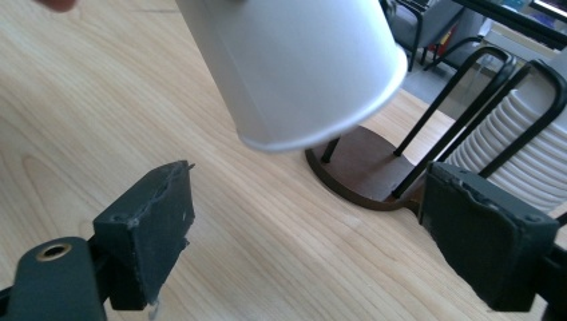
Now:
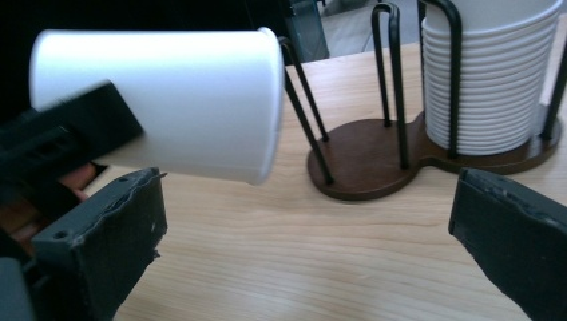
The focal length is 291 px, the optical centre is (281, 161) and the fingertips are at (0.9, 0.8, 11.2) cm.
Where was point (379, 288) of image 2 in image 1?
[319, 278]
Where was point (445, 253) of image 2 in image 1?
[390, 287]
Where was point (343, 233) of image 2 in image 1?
[310, 210]
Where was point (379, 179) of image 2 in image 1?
[368, 189]
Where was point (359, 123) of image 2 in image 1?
[373, 135]
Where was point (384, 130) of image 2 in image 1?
[392, 155]
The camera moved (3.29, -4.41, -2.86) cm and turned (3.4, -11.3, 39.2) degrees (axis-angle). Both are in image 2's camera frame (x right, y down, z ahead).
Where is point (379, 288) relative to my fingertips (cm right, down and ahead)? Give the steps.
Same point in image 1: (319, 278)
Lens distortion: small
Corrected for the turn = (319, 278) rotated by (-3.4, 11.3, -39.2) degrees = (456, 231)
Disparity in x = 456 - 379 = 77 px
Pixels from centre = 456 - 281 = 175 px
Depth = (focal length * move right - pixels from centre * move ahead) / disparity = (291 * 3.29 - 175 * (-2.86)) / 77 = (957.39 - (-500.5)) / 77 = 1457.89 / 77 = 18.9 cm
Right of the camera = (x - centre x) * depth / focal length = (379 - 281) * 18.9 / 291 = 6.4 cm
Down from the camera = (y - centre y) * depth / focal length = (288 - 161) * 18.9 / 291 = 8.2 cm
Offset = (right, down, depth) - fingertips = (6.4, 8.2, 18.9) - (0.9, 0.8, 11.2) = (5.5, 7.4, 7.7) cm
Between the fingers? no
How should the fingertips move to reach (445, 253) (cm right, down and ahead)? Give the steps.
Same point in image 1: (390, 287)
Lens distortion: small
Corrected for the turn = (390, 287) rotated by (-3.4, 11.3, -39.2) degrees = (534, 190)
Disparity in x = 534 - 445 = 89 px
Pixels from centre = 534 - 281 = 253 px
Depth = (focal length * move right - pixels from centre * move ahead) / disparity = (291 * 3.29 - 253 * (-2.86)) / 89 = (957.39 - (-723.58)) / 89 = 1680.97 / 89 = 18.9 cm
Right of the camera: about 10.8 cm
Down from the camera: about 6.1 cm
Offset = (right, down, depth) - fingertips = (10.8, 6.1, 18.9) - (0.9, 0.8, 11.2) = (9.9, 5.3, 7.7) cm
Between the fingers? no
